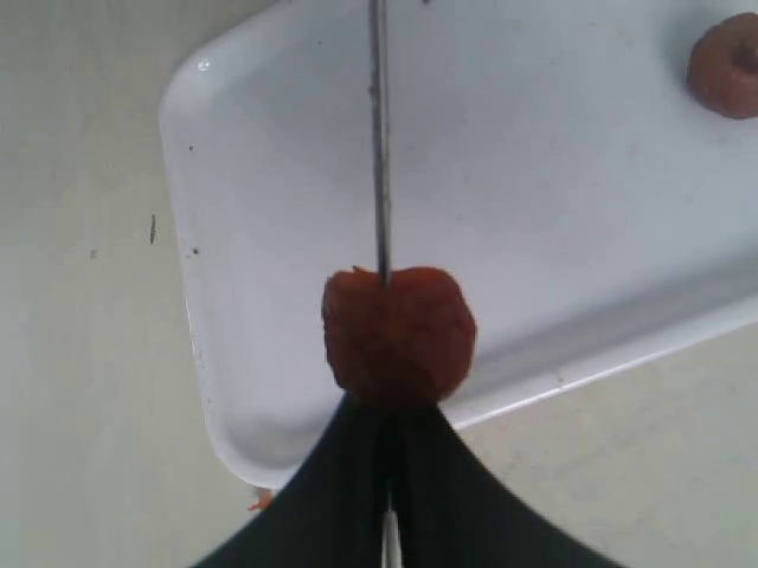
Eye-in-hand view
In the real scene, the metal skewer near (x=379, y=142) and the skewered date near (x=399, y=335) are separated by 0.14 m, point to point.
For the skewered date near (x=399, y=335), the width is 0.03 m.
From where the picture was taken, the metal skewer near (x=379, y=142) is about 0.22 m away.
